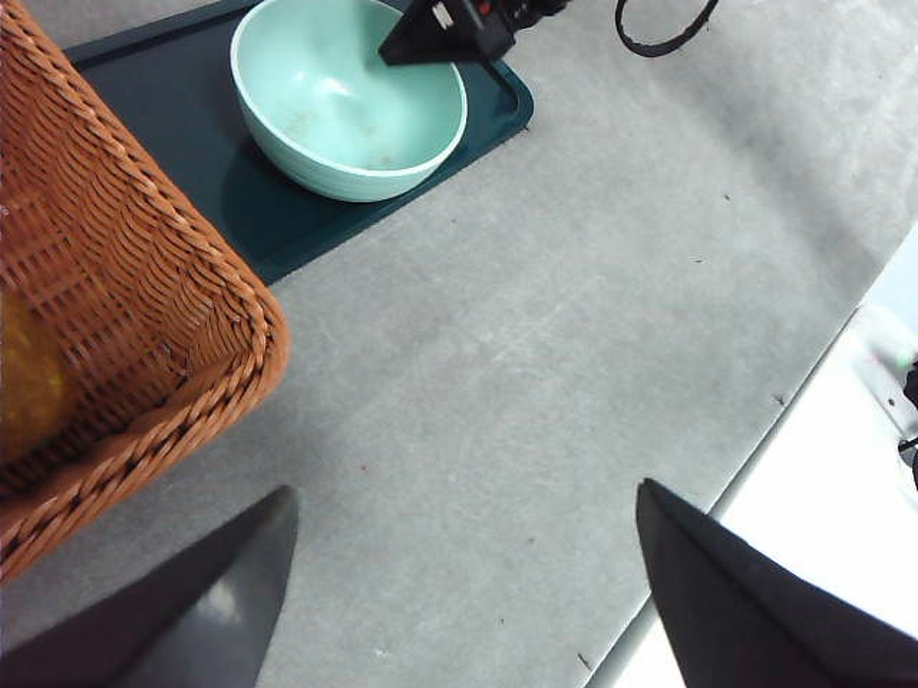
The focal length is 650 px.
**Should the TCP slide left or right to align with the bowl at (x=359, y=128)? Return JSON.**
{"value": "left"}

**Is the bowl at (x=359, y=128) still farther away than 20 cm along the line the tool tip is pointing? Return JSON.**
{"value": true}

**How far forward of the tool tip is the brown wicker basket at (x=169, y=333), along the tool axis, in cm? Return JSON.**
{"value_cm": 17.0}

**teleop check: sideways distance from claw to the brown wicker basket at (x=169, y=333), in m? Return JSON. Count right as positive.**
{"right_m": -0.135}

